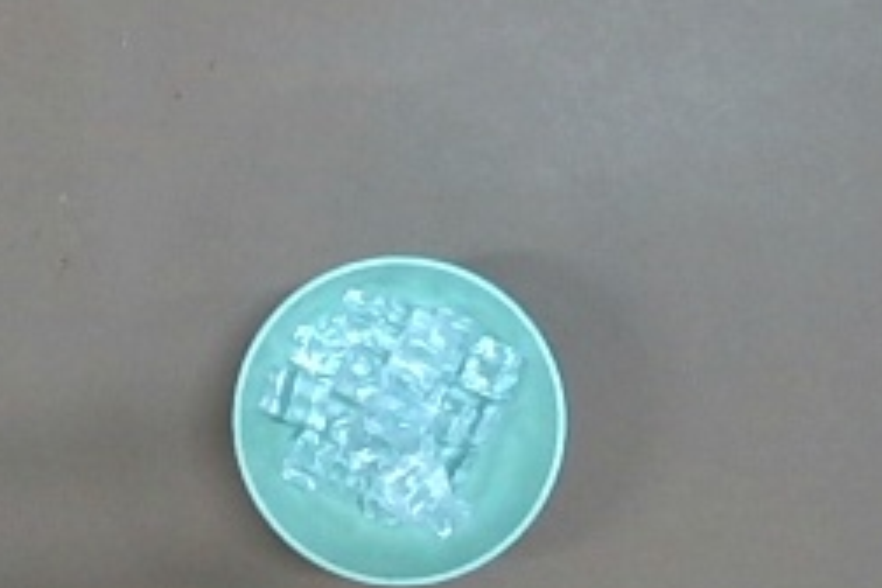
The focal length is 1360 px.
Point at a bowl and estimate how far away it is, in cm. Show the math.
Pixel: (253, 474)
Endpoints: (232, 421), (568, 421)
Span in the image = 568 - 232 = 336 px
Actual span ≈ 14.0 cm
Depth = focal length · actual span / span in the image = 1360 · 14.0 / 336 = 56.7 cm
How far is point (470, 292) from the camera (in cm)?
56.0
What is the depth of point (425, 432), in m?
0.575
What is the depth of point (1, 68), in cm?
60.4
